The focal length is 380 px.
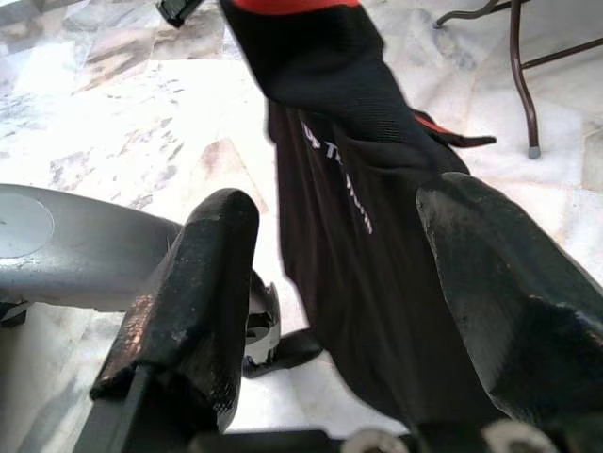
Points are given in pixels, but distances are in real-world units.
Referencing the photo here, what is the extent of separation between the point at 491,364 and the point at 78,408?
3.241 feet

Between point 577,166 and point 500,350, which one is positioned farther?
point 577,166

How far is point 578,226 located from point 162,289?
907 millimetres

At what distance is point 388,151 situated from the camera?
14.2 centimetres

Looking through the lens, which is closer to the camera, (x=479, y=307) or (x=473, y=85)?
(x=479, y=307)

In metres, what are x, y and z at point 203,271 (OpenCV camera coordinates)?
(-0.017, 0.008, 0.063)

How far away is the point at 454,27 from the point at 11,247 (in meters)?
1.094

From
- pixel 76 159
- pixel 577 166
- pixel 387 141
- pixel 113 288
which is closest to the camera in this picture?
pixel 387 141

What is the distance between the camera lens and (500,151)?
0.852 meters

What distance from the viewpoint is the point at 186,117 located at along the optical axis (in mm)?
1117

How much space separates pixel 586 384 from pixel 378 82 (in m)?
0.117

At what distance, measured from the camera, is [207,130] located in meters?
1.069

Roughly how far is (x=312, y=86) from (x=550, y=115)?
0.926 metres

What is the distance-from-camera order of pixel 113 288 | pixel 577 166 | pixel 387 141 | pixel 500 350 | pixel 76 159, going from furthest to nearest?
pixel 76 159, pixel 577 166, pixel 113 288, pixel 387 141, pixel 500 350

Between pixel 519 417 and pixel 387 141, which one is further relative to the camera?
pixel 387 141

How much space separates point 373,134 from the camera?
0.476 ft

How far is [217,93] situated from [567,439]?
120.1 centimetres

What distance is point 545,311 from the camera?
0.057 meters

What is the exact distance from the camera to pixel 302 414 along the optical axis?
0.724 meters

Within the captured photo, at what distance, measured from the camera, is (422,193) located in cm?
9.9

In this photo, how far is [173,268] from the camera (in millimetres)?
63

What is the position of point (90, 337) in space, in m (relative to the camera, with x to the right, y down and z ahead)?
(-0.507, 0.275, 0.893)

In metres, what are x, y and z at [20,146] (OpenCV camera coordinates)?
(-0.922, -0.243, 1.219)
